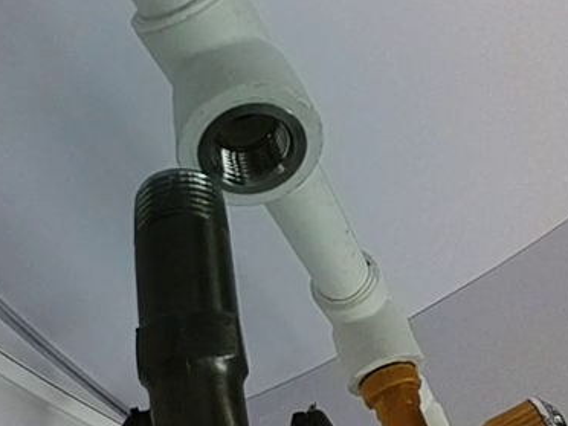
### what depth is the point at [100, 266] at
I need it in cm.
60.7 centimetres

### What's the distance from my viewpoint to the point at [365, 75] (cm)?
55.4 centimetres

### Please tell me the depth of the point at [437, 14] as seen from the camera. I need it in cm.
53.5 centimetres

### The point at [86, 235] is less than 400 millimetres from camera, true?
no

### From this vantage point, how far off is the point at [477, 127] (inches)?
25.0 inches

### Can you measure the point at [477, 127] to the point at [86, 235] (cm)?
49.6 centimetres

